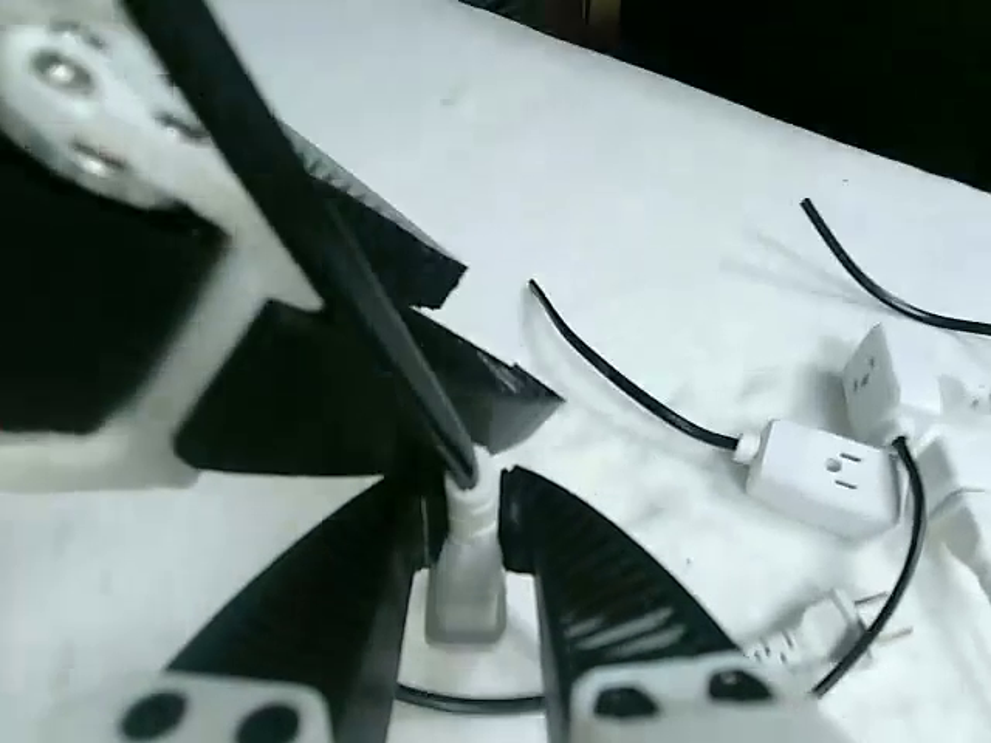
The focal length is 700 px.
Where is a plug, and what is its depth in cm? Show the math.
Pixel: (827, 480)
Endpoints: (805, 521), (833, 435)
Span in pixels = √((833 − 805)² + (521 − 435)²) = 90 px
Real span ≈ 3.3 cm
Distance from the camera = focal length × real span / span in pixels = 700 × 3.3 / 90 = 25.7 cm
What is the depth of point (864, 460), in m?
0.249
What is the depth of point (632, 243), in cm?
35.6
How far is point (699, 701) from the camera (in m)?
0.074
